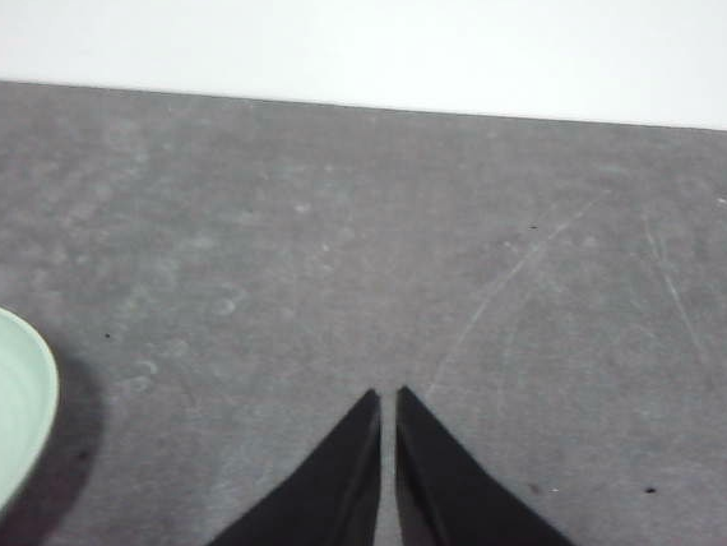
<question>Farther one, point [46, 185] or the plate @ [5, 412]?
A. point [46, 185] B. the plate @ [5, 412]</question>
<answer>A</answer>
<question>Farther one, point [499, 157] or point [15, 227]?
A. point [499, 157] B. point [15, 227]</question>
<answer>A</answer>
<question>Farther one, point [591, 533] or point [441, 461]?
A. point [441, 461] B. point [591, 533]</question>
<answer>B</answer>
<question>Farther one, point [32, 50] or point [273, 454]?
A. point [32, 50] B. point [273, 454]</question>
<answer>A</answer>
